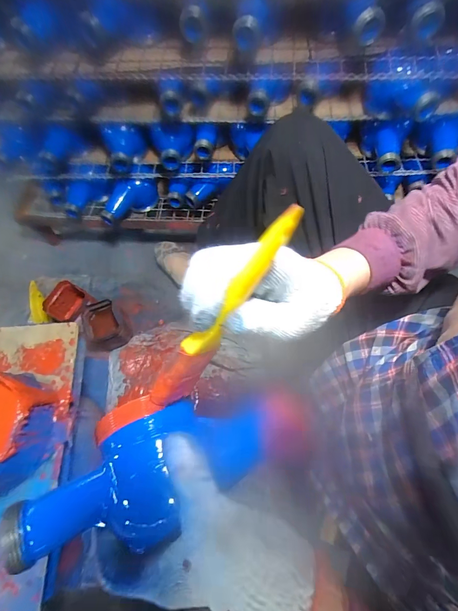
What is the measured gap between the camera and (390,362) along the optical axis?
349mm

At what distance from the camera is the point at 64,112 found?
0.57 m

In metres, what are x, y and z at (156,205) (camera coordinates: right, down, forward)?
(-0.175, -0.243, 0.753)

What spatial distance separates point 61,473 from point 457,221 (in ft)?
1.86

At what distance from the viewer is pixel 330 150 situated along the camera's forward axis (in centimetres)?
39.8

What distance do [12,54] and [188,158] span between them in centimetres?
32.4

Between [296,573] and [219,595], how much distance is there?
0.05m

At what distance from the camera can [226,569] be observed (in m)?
0.18

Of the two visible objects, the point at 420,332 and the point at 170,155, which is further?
the point at 170,155

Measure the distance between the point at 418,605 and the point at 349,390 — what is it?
0.668 feet

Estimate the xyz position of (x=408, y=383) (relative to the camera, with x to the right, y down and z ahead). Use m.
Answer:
(0.173, 0.075, 0.299)

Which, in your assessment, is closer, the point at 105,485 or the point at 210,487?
the point at 210,487

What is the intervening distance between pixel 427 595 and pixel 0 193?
3.416 feet

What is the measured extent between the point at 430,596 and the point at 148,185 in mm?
778

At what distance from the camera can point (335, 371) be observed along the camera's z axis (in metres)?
0.42

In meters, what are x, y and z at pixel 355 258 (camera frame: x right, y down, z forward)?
(0.116, -0.043, 0.285)

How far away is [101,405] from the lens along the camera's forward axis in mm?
682

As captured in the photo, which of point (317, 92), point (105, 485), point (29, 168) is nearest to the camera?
point (105, 485)

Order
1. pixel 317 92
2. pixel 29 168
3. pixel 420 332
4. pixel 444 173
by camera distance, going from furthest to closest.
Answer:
1. pixel 29 168
2. pixel 317 92
3. pixel 420 332
4. pixel 444 173

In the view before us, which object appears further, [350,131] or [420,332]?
[350,131]

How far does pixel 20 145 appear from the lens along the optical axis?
642mm

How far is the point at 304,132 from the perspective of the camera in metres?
0.38

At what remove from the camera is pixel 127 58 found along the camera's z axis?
49.0 cm
